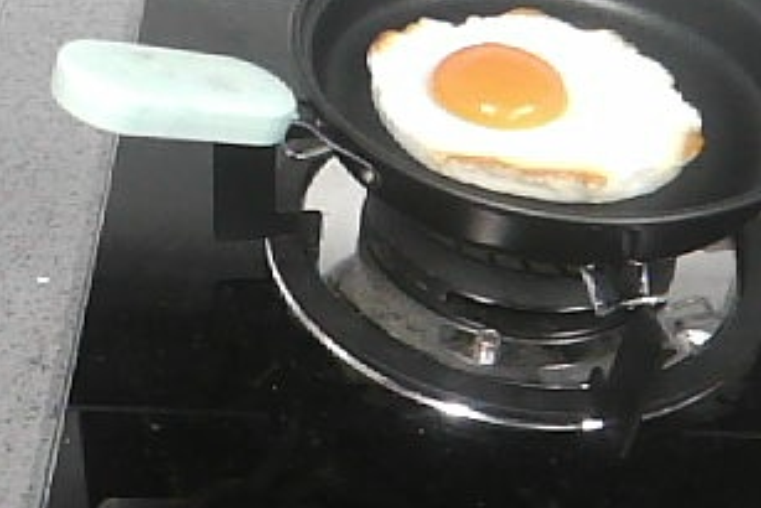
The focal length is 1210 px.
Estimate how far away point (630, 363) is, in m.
0.350
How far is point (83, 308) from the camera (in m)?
0.405
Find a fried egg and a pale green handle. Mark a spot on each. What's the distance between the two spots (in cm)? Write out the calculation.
Fried egg: pixel (529, 105), depth ≈ 36.8 cm
Pale green handle: pixel (154, 92), depth ≈ 29.7 cm
Gap in the image plane ≈ 10.4 cm
Depth gap = 36.8 - 29.7 = 7.1 cm
Straight-line distance = √(gap in the image plane² + depth gap²) = √(10.4² + 7.1²) = 12.6 cm
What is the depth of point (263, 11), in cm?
54.6
